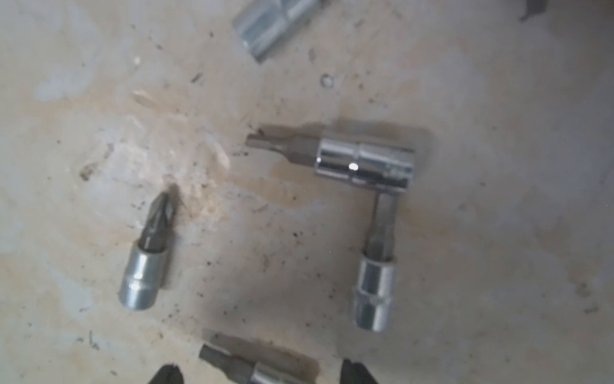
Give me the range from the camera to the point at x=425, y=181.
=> 8.8 cm from the camera.
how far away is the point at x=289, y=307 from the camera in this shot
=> That's 10.0 cm.
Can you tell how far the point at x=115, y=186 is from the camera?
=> 9.1 cm or so.
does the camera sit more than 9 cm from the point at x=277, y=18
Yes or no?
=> No.
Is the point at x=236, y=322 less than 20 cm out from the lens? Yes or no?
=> Yes.
